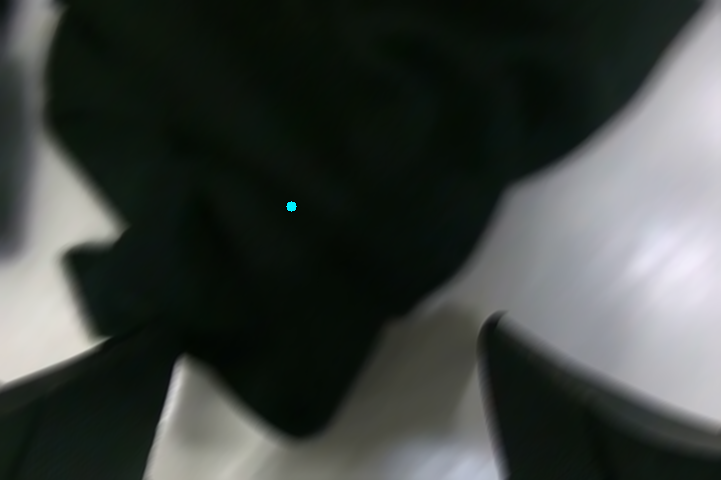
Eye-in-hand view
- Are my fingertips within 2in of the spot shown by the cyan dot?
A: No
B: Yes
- B
